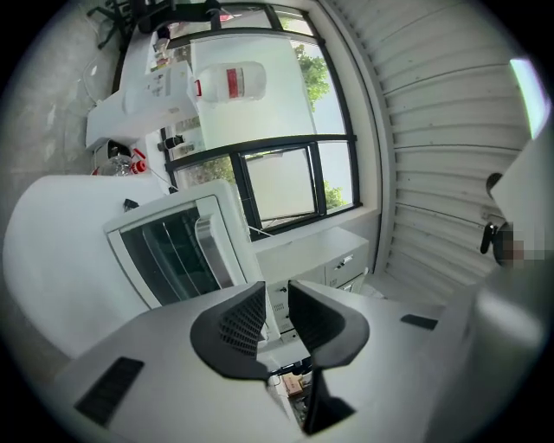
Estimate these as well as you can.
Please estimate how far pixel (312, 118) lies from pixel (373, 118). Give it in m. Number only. 0.797
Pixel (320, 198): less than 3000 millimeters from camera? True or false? True.
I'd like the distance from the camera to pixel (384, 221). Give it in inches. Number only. 59.8
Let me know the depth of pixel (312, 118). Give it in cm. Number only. 133.0
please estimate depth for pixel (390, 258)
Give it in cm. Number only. 170.9
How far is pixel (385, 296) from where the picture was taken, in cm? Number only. 155.2
